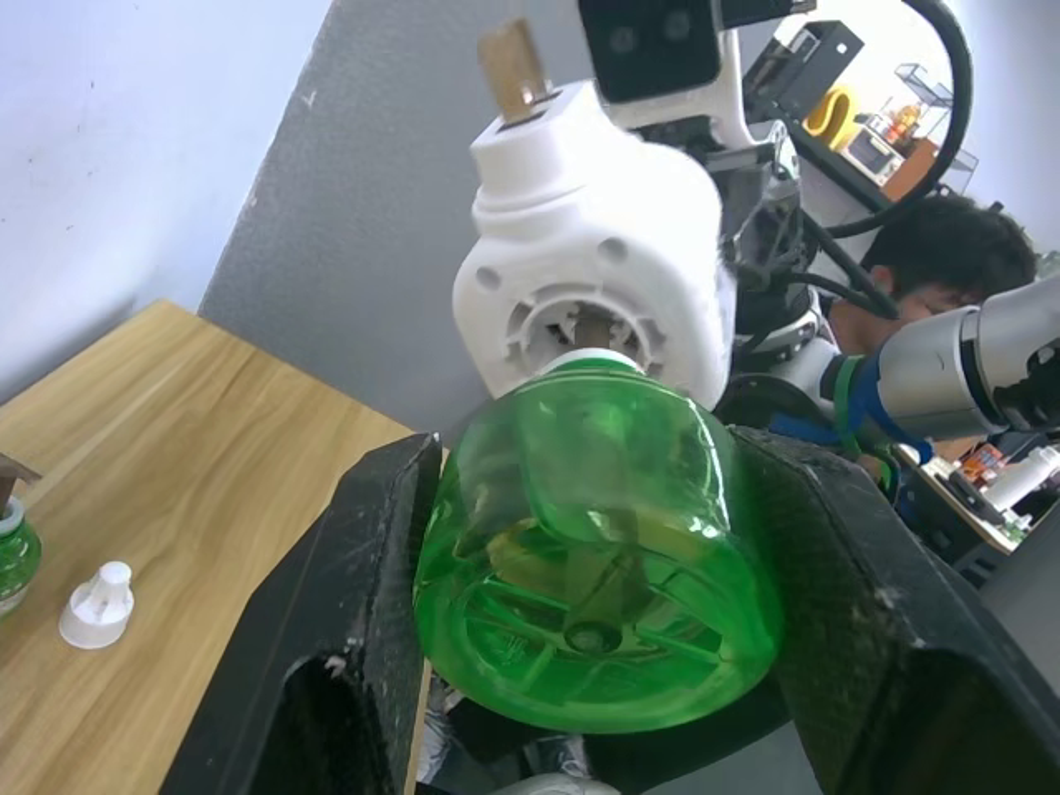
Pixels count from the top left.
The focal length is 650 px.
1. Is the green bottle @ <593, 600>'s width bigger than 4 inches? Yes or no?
no
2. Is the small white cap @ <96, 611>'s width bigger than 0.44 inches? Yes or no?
yes
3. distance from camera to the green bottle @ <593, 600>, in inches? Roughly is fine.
3
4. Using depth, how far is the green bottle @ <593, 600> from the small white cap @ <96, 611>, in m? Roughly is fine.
0.31
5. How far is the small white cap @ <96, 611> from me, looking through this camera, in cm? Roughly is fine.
30
